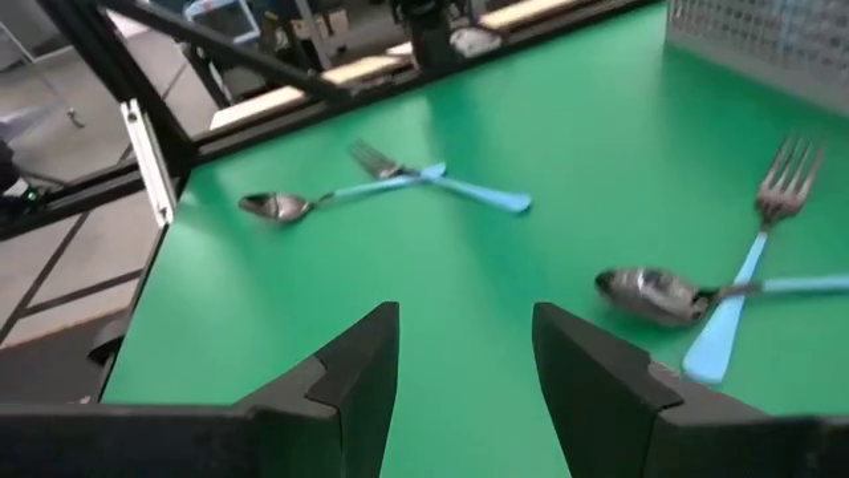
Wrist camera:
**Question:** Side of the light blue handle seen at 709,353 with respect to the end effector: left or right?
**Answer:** right

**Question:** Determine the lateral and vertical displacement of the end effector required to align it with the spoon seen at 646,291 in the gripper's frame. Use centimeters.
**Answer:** 11.3 right; 5.5 down

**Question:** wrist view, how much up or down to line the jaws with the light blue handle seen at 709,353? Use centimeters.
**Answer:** 7.9 down

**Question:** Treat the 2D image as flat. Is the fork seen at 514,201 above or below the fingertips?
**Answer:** above

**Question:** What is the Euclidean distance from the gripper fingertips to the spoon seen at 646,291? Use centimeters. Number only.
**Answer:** 17.3

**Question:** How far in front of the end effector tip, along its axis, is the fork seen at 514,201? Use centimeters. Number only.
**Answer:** 24.4

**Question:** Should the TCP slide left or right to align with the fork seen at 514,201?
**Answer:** right

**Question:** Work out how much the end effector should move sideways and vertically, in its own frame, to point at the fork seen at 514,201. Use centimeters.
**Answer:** 6.0 right; 3.6 down

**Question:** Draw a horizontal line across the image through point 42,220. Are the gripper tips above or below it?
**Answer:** below

